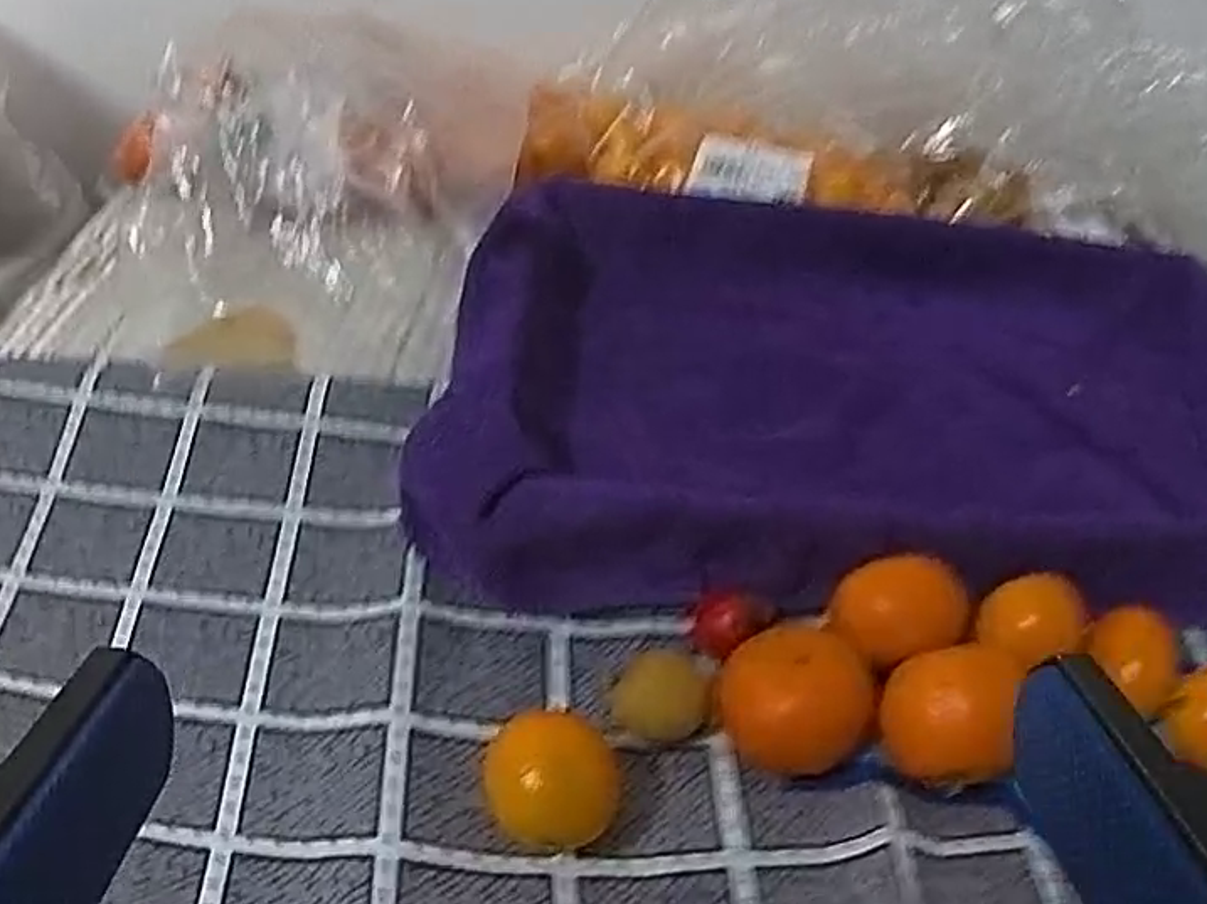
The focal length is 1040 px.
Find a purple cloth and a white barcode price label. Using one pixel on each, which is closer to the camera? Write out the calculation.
Purple cloth: pixel (689, 393), depth ~ 38.1 cm
White barcode price label: pixel (726, 165), depth ~ 49.7 cm
Depths: 38.1 < 49.7
Closer: purple cloth
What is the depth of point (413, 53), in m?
0.466
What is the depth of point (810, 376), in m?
0.393
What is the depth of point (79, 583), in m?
0.281
